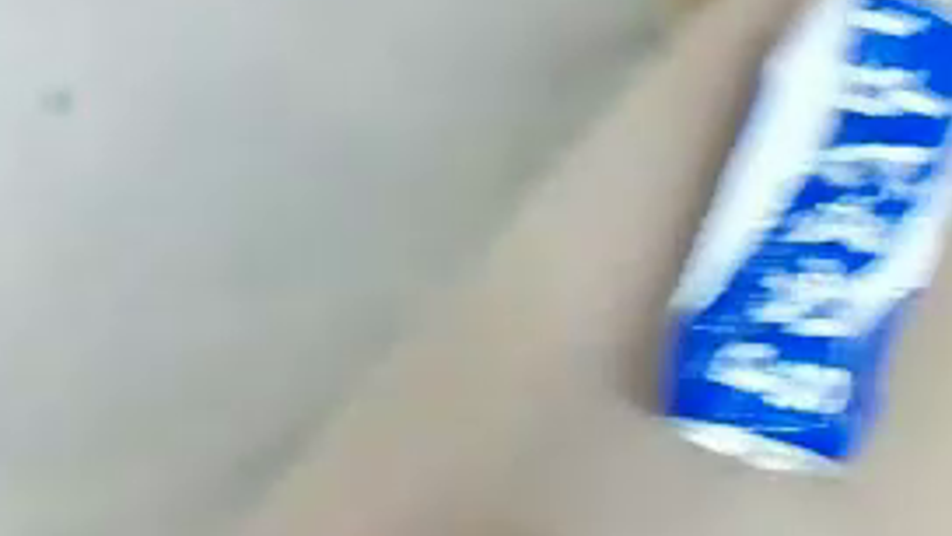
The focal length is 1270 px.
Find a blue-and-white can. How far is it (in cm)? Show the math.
Position in the image: (831, 222)
Edges: (725, 169), (936, 255)
Size in pixels = √((936 − 725)² + (255 − 169)²) = 228 px
Real size ≈ 6.0 cm
Distance = focal length × real size ÷ size in pixels = 1270 × 6.0 ÷ 228 = 33.4 cm
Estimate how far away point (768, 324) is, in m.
0.318
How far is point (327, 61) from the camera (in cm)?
118.2
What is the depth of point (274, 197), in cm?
117.5
